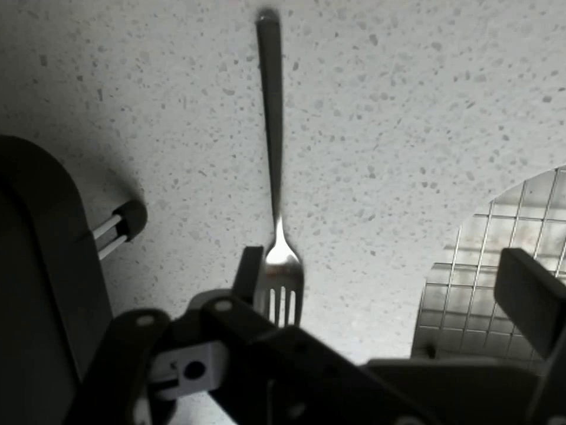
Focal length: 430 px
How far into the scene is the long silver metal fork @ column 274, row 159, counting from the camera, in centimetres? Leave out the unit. 22.8
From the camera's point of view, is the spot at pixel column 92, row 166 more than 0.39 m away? no
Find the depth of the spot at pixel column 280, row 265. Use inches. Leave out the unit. 10.0
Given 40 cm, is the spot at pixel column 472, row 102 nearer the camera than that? yes
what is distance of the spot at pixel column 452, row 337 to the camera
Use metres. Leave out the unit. 0.513
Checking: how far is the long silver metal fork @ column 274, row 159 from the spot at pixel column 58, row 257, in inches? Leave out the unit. 4.3
